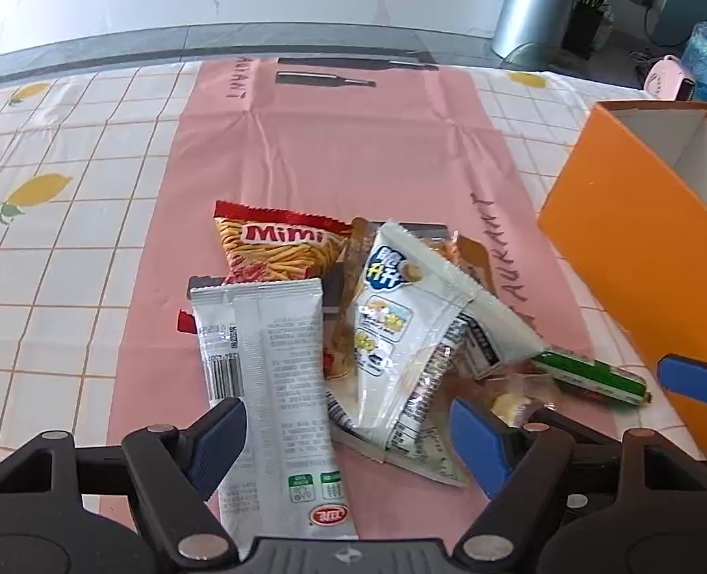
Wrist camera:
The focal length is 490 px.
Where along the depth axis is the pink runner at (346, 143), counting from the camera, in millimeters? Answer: about 383 mm
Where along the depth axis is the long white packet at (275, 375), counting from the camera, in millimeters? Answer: about 215 mm
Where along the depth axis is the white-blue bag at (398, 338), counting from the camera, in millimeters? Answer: about 219 mm
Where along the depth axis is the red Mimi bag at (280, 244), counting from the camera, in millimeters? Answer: about 256 mm
